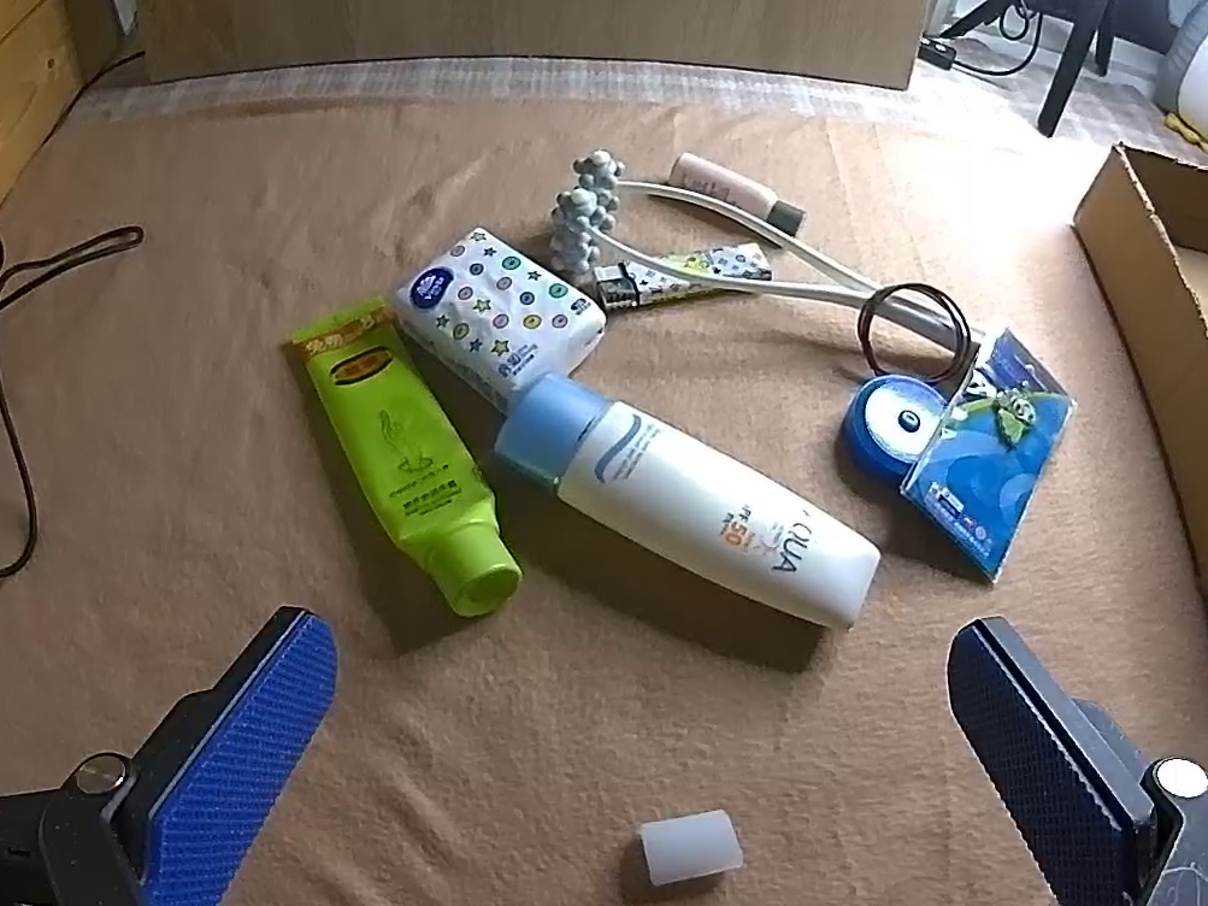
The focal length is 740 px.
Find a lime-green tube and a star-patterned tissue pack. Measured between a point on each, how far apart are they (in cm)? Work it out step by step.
Lime-green tube: pixel (398, 445), depth ≈ 27.6 cm
Star-patterned tissue pack: pixel (502, 315), depth ≈ 29.2 cm
Difference across the image ≈ 6.4 cm
Depth difference = 29.2 - 27.6 = 1.6 cm
Total distance = √(difference across the image² + depth difference²) = √(6.4² + 1.6²) = 6.6 cm
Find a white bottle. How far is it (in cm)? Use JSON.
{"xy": [701, 494], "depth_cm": 25.7}
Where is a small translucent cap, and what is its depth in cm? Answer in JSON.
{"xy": [691, 849], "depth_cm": 20.6}
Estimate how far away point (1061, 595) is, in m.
0.273
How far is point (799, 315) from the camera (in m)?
0.345
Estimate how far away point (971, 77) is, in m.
0.505
